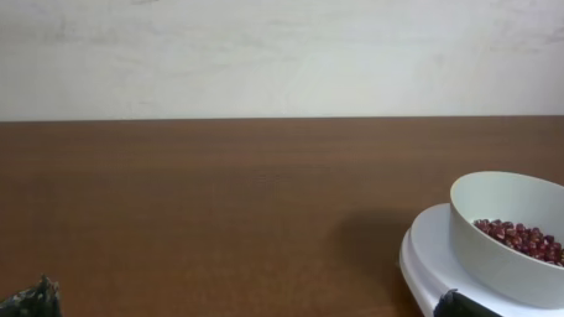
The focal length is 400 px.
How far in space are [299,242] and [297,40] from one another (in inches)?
13.07

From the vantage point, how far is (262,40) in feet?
1.933

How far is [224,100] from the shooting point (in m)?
0.620

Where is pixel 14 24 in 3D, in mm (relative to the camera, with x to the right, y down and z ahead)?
(-355, -178, 508)

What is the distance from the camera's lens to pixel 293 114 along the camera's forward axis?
655mm

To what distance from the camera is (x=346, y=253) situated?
0.380 metres

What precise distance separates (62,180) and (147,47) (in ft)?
0.740

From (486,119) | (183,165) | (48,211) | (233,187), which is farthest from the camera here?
(486,119)

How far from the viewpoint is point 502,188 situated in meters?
0.358

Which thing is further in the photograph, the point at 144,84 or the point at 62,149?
the point at 144,84

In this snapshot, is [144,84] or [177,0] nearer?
[177,0]

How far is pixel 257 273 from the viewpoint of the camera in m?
0.346

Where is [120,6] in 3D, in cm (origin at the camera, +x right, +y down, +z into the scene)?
(-21.7, -20.4, 52.8)

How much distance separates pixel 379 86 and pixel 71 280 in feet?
1.718

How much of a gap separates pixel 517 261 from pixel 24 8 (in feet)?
1.976

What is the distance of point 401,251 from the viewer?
359 millimetres

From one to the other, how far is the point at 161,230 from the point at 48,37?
13.39 inches

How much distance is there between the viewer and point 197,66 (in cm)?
58.6

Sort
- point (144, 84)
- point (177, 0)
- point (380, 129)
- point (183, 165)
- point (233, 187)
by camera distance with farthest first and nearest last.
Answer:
1. point (380, 129)
2. point (144, 84)
3. point (177, 0)
4. point (183, 165)
5. point (233, 187)

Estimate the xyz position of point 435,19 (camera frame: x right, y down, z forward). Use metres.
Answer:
(0.232, -0.210, 0.628)

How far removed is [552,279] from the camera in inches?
10.31

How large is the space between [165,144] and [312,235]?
25.4 centimetres

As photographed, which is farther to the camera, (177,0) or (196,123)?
(196,123)
